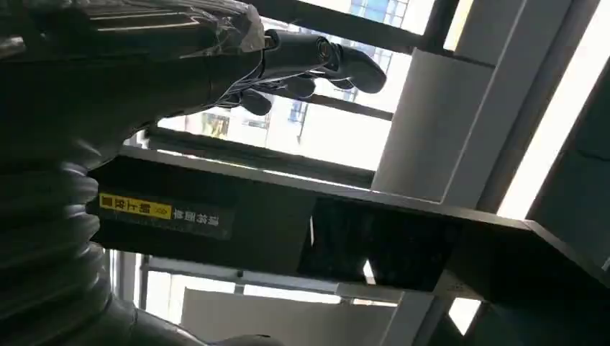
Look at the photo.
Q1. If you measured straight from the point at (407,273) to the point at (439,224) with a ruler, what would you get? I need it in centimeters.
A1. ~9.5 cm

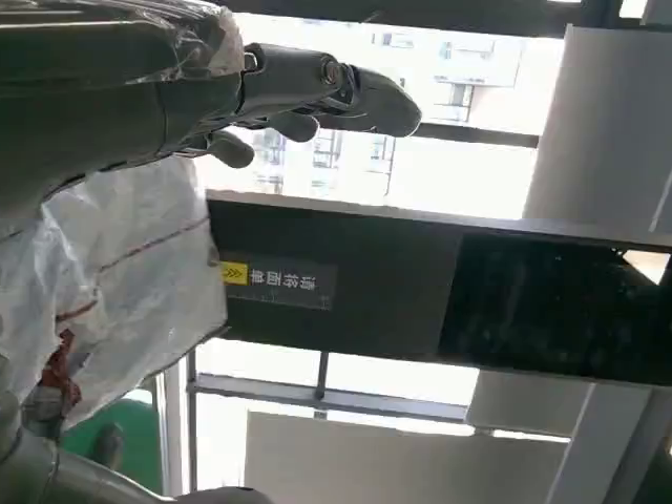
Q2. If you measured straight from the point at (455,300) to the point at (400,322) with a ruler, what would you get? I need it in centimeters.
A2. ~5.7 cm

